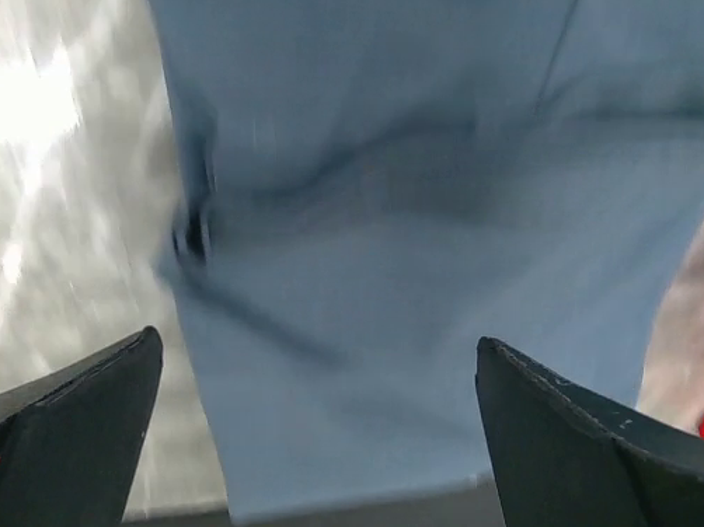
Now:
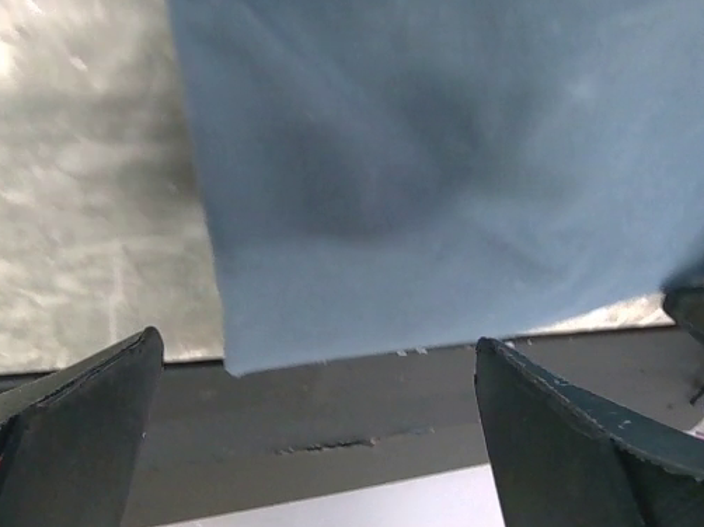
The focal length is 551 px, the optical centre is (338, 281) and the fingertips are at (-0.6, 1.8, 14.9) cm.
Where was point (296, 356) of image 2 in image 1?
[287, 503]
